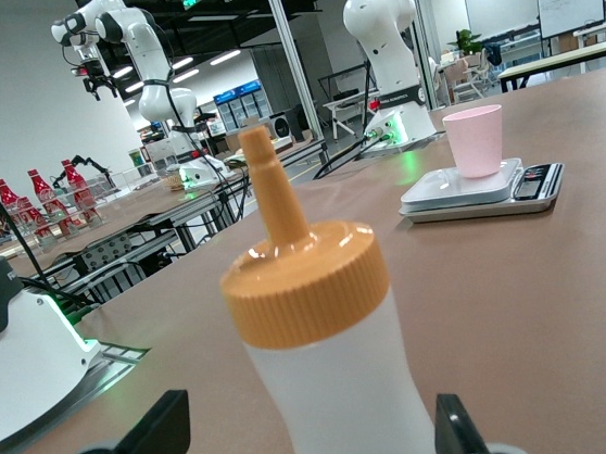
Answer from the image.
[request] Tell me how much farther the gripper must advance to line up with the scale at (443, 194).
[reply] 0.396 metres
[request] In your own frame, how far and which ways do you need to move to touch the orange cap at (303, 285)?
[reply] 0.000 metres to the left, then 0.056 metres up, then 0.046 metres back
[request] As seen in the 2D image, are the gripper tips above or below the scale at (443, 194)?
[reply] below
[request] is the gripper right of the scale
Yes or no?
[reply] no
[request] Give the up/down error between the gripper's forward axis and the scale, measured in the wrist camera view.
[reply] 0.084 metres up
